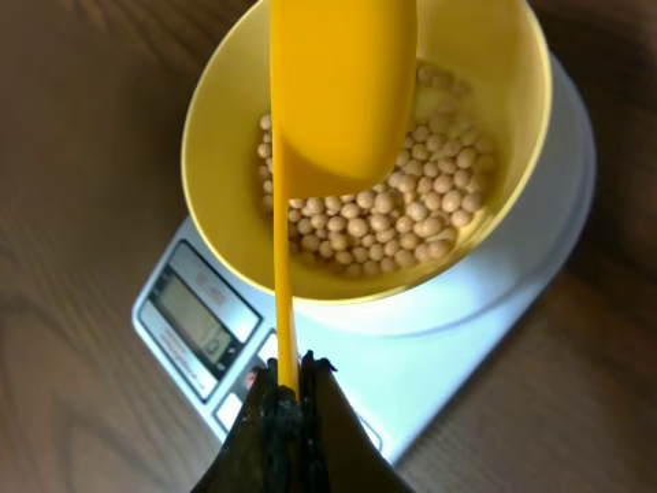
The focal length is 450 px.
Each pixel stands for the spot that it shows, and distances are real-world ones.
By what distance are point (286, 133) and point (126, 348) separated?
0.663 ft

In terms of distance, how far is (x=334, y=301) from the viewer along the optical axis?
0.418 ft

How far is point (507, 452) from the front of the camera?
178mm

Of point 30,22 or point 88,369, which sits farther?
point 30,22

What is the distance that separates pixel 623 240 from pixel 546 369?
0.186 ft

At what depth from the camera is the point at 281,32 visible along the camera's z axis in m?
0.10

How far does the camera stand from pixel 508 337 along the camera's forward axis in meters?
0.19

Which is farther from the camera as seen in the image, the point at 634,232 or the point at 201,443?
the point at 201,443

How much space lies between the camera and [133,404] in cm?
24.6

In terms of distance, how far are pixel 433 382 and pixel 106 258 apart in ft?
0.71

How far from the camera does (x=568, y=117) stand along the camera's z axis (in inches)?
6.31

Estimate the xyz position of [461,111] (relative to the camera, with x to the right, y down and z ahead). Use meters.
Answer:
(0.048, -0.049, 0.167)

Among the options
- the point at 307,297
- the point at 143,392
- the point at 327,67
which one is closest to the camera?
the point at 327,67

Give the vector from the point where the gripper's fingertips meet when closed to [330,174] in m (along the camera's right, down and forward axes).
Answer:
(0.011, -0.054, 0.027)

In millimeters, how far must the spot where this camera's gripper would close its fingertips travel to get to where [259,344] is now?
110

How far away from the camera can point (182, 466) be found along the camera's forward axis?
227mm

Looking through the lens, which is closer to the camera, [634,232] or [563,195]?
[563,195]

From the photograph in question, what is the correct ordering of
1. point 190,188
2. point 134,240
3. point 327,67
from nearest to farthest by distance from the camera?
point 327,67
point 190,188
point 134,240

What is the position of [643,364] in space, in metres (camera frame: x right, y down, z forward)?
(0.111, 0.042, 0.170)

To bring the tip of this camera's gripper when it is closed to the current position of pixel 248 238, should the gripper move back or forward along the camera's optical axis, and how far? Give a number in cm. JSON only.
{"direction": "forward", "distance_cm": 6.8}

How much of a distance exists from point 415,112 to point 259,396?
12.8 cm

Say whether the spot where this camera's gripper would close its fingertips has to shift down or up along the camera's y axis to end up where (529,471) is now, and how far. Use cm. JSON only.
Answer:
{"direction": "down", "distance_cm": 5.0}

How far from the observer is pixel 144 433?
9.43 inches

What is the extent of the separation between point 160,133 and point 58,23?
18.4 cm

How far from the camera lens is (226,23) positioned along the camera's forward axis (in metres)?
0.28

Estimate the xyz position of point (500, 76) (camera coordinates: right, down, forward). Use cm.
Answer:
(5.4, -5.4, 14.7)

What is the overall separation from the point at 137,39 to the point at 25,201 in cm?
15.3
